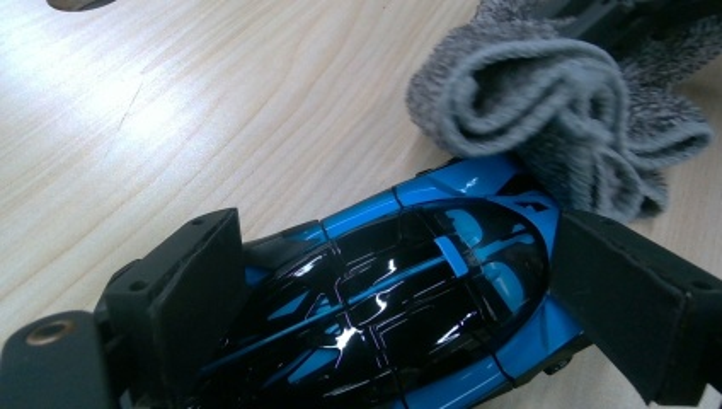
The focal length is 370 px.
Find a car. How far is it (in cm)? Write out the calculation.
Location: (402, 314)
Endpoints: (197, 389), (552, 246)
Size in pixels = √((552 − 197)² + (389 − 246)²) = 383 px
Real size ≈ 8.5 cm
Depth = focal length × real size ÷ size in pixels = 370 × 8.5 ÷ 383 = 8.2 cm
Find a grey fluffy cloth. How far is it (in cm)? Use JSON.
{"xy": [520, 89], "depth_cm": 9.8}
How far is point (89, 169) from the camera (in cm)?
15.1
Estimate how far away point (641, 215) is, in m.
0.137
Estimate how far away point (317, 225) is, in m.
0.092
